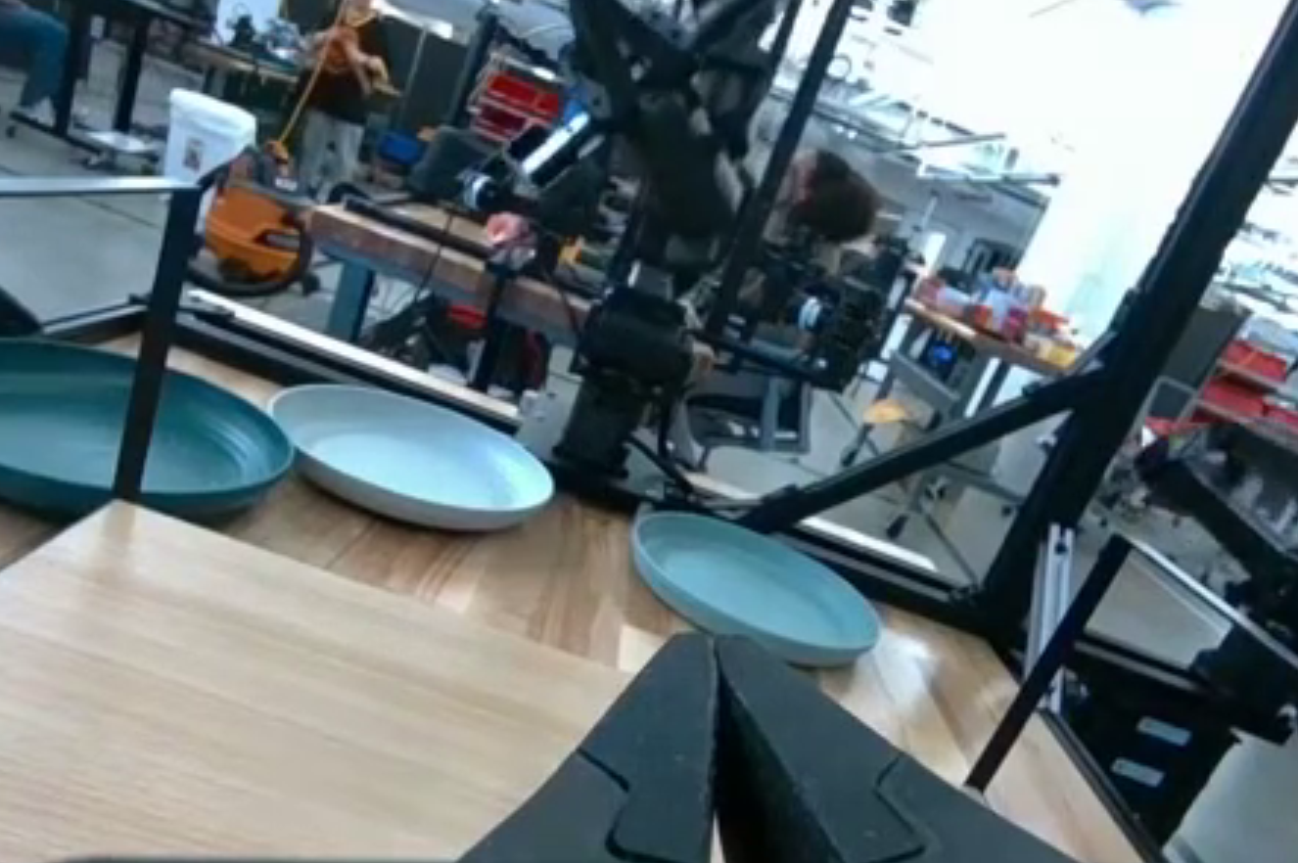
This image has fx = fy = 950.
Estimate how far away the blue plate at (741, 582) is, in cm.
66.6
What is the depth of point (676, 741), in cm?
7.6
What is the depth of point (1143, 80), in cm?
429.5
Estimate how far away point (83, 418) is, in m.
0.553
